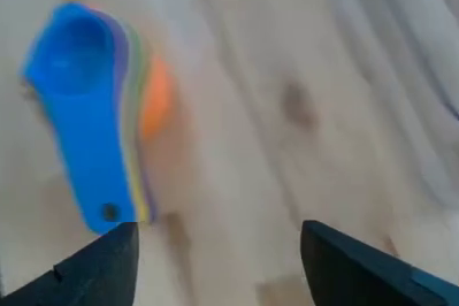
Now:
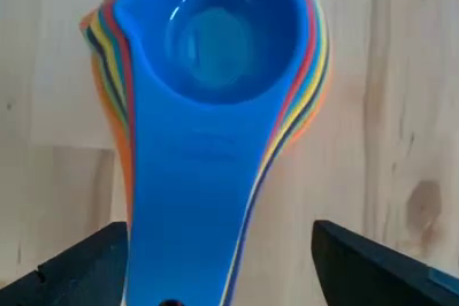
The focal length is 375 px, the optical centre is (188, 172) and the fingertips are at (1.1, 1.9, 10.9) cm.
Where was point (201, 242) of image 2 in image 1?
[104, 162]
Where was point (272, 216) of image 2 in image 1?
[192, 145]
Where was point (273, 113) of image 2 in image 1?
[112, 81]
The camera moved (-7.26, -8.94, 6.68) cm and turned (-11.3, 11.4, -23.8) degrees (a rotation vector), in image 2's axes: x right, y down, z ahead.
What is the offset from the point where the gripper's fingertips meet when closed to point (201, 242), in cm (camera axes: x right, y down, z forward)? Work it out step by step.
Match in image 1: (104, 162)
Lens distortion: small
With the camera's turn undone = (104, 162) rotated by (11.3, -11.4, 23.8) degrees = (47, 32)
Parallax in y = 32 - 242 = -210 px
Pixels from centre = 32 - 172 = -140 px
Depth = (focal length * move down - pixels from centre * move ahead) / parallax = (375 * (-8.94) - (-140) * 6.68) / (-210) = (-3352.5 - (-935.2)) / (-210) = -2417.3 / (-210) = 11.5 cm
Right of the camera = (x - centre x) * depth / focal length = (201 - 188) * 11.5 / 375 = 0.4 cm
Down from the camera = (y - centre y) * depth / focal length = (242 - 172) * 11.5 / 375 = 2.1 cm
Offset = (right, down, depth) - fingertips = (0.4, 2.1, 11.5) - (1.1, 1.9, 10.9) = (-0.7, 0.2, 0.6) cm
If I closed now, would that point be between the fingertips? yes
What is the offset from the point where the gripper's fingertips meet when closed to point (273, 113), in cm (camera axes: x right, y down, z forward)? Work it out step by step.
Match in image 1: (112, 81)
Lens distortion: small
With the camera's turn undone = (112, 81) rotated by (11.3, -11.4, 23.8) degrees = (89, -52)
Parallax in x = 89 - 273 = -184 px
Pixels from centre = 89 - 188 = -99 px
Depth = (focal length * move right - pixels from centre * move ahead) / parallax = (375 * (-7.26) - (-99) * 6.68) / (-184) = (-2722.5 - (-661.32)) / (-184) = -2061.18 / (-184) = 11.2 cm
Right of the camera = (x - centre x) * depth / focal length = (273 - 188) * 11.2 / 375 = 2.5 cm
Down from the camera = (y - centre y) * depth / focal length = (113 - 172) * 11.2 / 375 = -1.8 cm
Offset = (right, down, depth) - fingertips = (2.5, -1.8, 11.2) - (1.1, 1.9, 10.9) = (1.4, -3.7, 0.3) cm
If I closed now, would that point be between the fingertips? no
